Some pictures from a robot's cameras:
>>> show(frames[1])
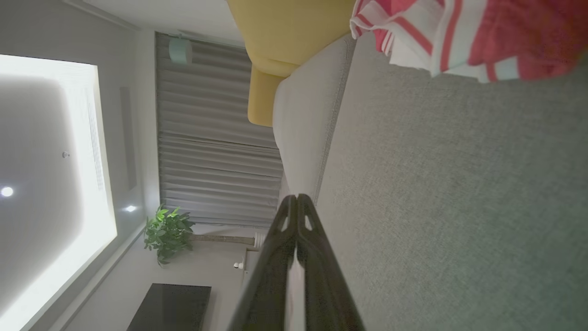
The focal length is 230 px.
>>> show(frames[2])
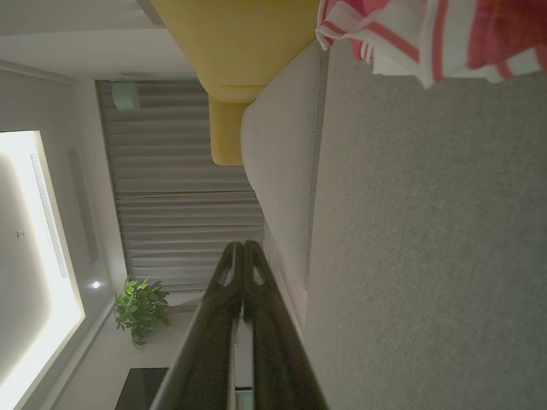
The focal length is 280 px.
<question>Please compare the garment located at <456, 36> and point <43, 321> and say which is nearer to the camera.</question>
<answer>garment located at <456, 36></answer>
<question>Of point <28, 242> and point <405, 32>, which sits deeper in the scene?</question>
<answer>point <28, 242></answer>
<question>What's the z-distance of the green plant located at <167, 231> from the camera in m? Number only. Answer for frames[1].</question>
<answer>3.09</answer>
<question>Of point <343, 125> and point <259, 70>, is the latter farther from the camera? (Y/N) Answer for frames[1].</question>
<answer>Y.</answer>
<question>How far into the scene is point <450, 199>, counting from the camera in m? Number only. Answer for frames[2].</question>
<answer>0.16</answer>
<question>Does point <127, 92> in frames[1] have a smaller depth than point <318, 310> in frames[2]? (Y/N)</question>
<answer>N.</answer>
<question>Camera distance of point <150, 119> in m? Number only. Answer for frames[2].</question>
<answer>3.31</answer>
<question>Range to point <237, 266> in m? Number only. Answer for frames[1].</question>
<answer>3.14</answer>
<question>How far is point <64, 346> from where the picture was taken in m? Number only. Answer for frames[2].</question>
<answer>2.63</answer>
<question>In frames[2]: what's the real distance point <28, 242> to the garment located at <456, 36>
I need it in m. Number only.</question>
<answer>3.42</answer>
